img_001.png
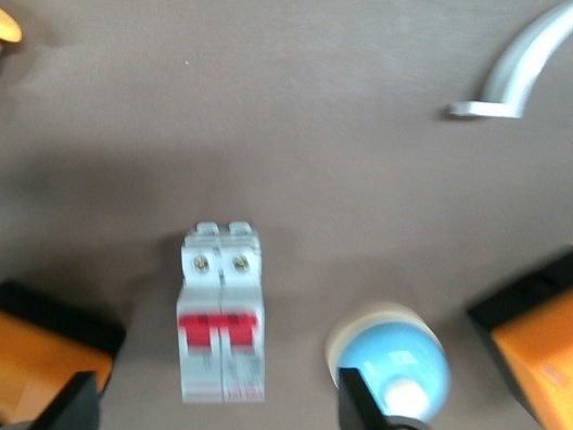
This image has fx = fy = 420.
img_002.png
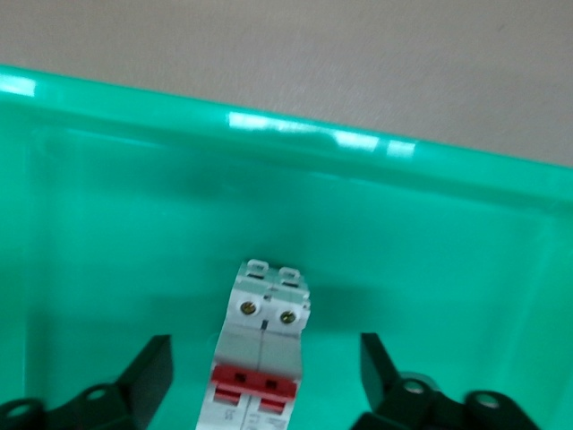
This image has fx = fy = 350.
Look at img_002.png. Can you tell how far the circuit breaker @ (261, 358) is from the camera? 135 millimetres
